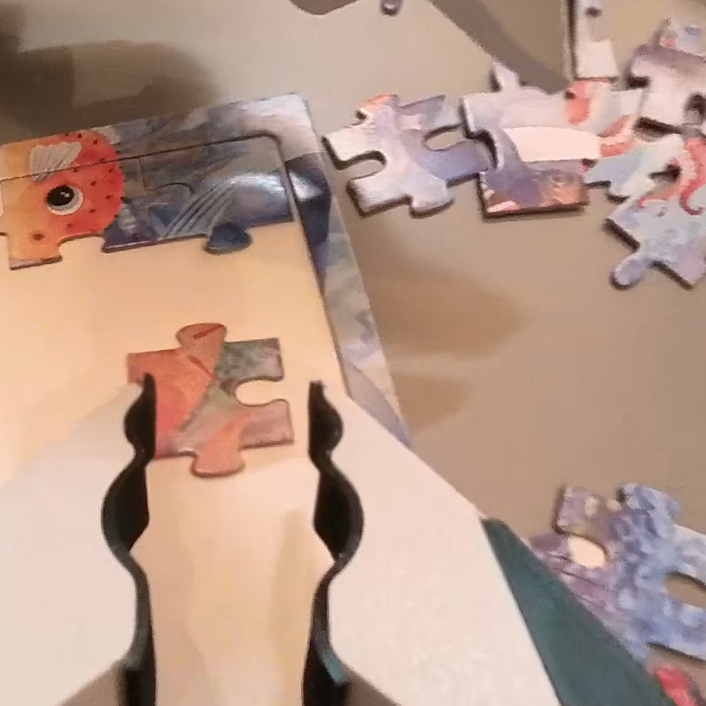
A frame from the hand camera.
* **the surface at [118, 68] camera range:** 228 millimeters
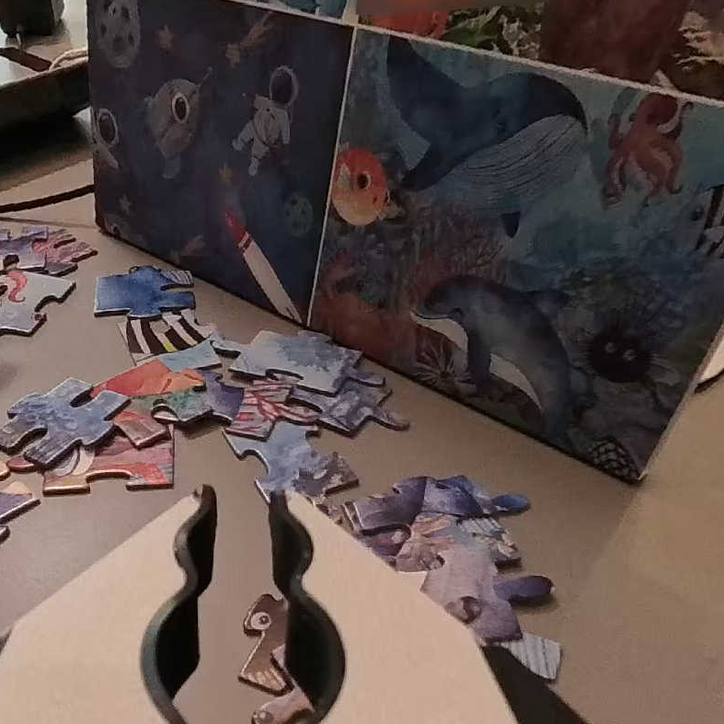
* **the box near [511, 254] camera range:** 284 millimeters
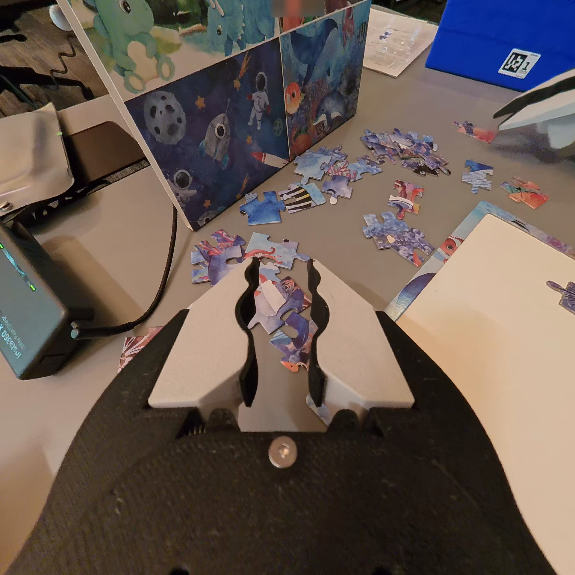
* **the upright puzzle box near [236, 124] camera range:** 217 millimeters
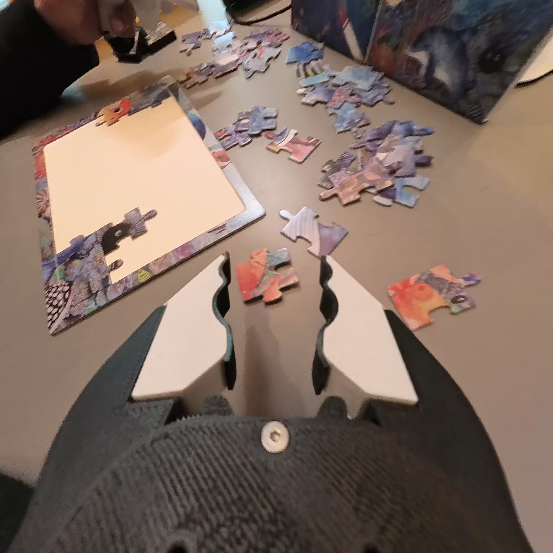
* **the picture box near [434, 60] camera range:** 217 millimeters
